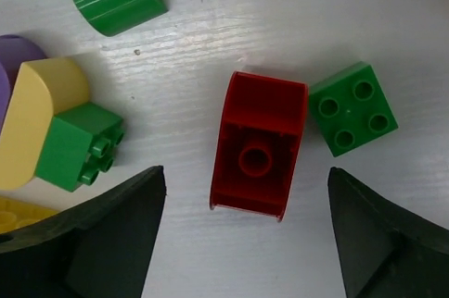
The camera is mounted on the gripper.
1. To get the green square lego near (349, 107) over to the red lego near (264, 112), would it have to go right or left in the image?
left
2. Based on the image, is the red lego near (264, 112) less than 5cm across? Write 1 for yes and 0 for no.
1
